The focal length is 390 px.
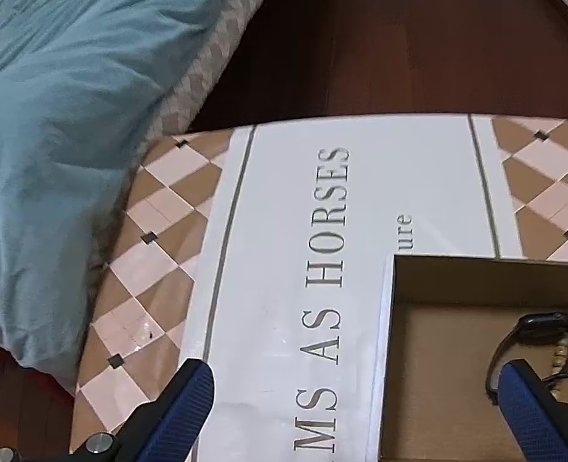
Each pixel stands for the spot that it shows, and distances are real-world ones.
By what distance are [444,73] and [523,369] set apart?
3.875 ft

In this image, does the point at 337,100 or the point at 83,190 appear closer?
the point at 83,190

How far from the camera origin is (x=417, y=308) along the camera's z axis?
260mm

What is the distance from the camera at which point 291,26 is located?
4.480 ft

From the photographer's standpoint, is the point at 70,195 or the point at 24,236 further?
the point at 70,195

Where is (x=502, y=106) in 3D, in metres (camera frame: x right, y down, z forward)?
(0.611, -0.373, 0.947)

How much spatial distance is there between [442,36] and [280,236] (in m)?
1.23

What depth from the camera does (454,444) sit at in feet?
0.67

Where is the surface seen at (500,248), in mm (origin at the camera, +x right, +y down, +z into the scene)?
(169, 12, 271)

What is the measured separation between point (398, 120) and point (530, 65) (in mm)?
1061

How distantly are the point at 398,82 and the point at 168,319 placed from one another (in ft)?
3.33

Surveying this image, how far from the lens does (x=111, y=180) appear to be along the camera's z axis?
1.204 feet

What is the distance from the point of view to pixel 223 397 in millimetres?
260

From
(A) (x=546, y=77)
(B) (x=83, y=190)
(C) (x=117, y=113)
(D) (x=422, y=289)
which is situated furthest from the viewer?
(A) (x=546, y=77)

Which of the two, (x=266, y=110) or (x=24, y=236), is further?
(x=266, y=110)

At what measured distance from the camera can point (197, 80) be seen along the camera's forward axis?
0.53m

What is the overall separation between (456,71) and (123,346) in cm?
117.4

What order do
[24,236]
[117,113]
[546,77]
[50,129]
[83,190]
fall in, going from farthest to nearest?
[546,77] → [117,113] → [83,190] → [50,129] → [24,236]

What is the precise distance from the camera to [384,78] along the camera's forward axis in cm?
108.8

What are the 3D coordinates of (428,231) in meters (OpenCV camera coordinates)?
(0.115, 0.000, 0.294)

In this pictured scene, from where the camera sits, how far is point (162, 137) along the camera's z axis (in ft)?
1.45

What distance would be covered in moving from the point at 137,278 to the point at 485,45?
4.355 ft

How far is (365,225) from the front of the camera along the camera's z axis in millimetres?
310
